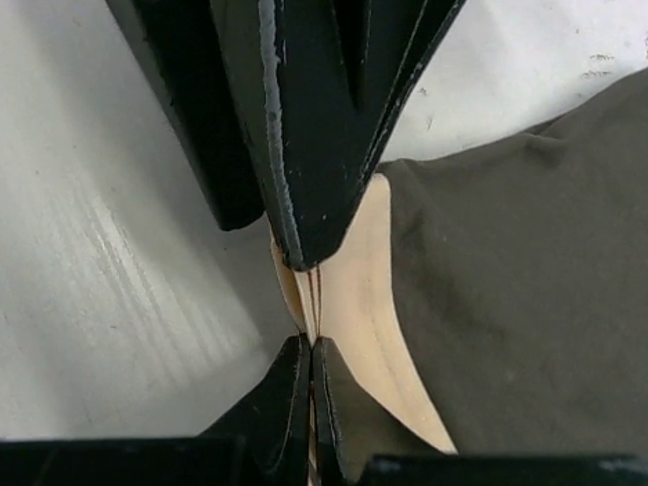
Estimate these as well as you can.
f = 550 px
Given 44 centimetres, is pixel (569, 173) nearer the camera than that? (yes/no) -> yes
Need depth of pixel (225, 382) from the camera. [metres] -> Approximately 0.149 metres.
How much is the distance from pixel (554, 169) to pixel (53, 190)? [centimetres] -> I'd say 17.5 centimetres.
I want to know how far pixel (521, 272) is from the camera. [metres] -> About 0.186 metres from the camera.
